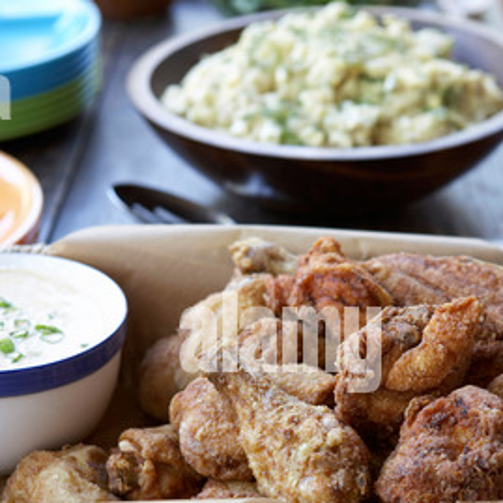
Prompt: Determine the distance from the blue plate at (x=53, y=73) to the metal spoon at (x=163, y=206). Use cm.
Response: 25.8 cm

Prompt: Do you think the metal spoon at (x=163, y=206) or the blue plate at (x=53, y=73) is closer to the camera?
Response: The metal spoon

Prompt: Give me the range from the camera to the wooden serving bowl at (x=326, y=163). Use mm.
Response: 1086 mm

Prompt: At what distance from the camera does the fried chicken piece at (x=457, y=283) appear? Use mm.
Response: 924 mm

